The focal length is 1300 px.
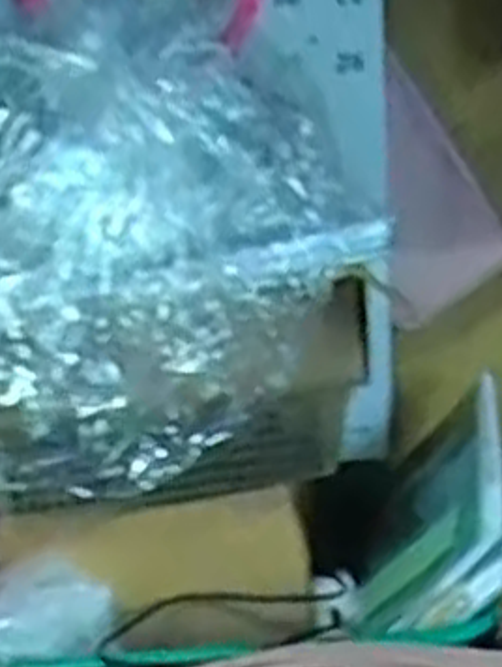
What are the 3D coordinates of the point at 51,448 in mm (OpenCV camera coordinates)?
(-97, 57, 644)

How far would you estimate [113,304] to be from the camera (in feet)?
2.190

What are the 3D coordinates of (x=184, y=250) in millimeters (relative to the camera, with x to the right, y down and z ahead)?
(-32, -40, 663)

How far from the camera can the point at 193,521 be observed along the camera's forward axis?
819 mm

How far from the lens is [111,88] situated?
70.4 cm

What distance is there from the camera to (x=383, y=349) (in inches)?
36.52

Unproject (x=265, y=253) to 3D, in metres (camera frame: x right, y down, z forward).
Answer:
(0.007, -0.037, 0.628)

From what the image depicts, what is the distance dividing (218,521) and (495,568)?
0.178 m

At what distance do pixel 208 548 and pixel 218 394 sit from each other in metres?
0.212

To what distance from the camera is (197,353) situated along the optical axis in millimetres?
635

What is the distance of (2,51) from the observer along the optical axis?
73.6 cm

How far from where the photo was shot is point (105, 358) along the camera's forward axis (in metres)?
0.655

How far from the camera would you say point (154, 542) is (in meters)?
0.816

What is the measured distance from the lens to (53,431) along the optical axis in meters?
0.642

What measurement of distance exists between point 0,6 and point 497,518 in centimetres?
45.8

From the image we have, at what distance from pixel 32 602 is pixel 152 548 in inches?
3.19

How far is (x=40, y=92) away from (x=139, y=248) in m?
0.113
